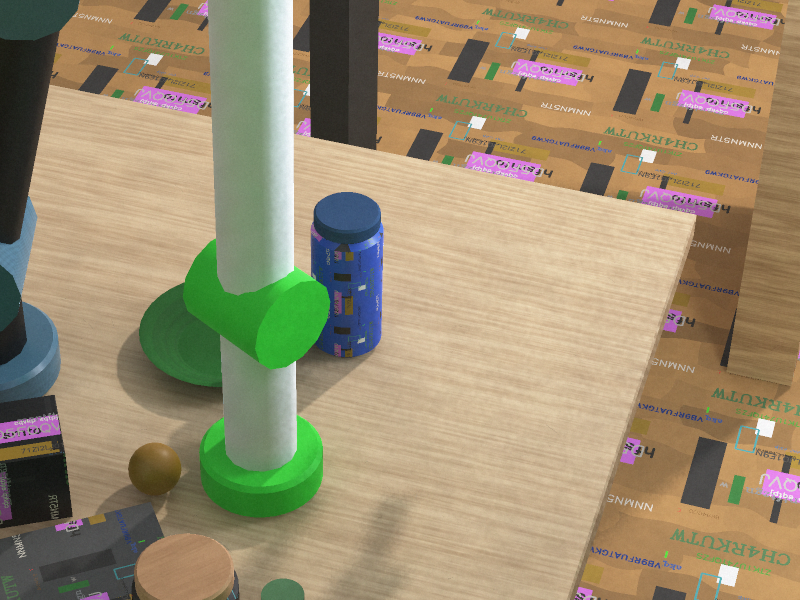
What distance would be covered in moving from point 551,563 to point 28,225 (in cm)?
51.5

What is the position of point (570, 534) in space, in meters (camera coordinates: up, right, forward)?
(-0.188, 0.137, 1.629)

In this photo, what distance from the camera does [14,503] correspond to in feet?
5.270

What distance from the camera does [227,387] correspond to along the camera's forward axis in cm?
158.6

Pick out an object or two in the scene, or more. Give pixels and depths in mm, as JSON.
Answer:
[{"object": "ball", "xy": [154, 469], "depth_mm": 1625}]

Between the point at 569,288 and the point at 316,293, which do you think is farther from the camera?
the point at 569,288

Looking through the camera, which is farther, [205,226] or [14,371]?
[205,226]

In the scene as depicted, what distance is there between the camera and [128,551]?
1.584 meters

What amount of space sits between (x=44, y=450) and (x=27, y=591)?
11.1cm

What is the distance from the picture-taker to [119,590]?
1553 mm

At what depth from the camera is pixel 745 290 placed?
2875 millimetres

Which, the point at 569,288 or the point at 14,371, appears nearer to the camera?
the point at 14,371

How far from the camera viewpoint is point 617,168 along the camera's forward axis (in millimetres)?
3366

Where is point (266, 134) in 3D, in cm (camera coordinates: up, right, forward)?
(11.6, -9.3, 142.0)

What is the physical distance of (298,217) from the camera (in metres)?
1.940

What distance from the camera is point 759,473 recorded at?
2823mm

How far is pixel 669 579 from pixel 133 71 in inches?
56.36

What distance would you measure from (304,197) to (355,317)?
9.76 inches
